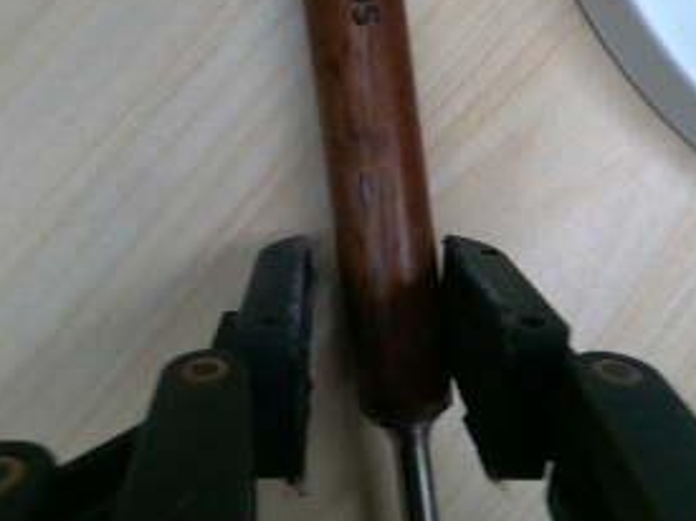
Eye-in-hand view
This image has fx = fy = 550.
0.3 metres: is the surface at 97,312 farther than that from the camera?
no
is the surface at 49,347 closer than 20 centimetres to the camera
yes
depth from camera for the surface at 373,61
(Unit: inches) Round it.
4 inches or so.
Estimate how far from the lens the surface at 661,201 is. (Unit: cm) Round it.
It's roughly 12 centimetres from the lens.
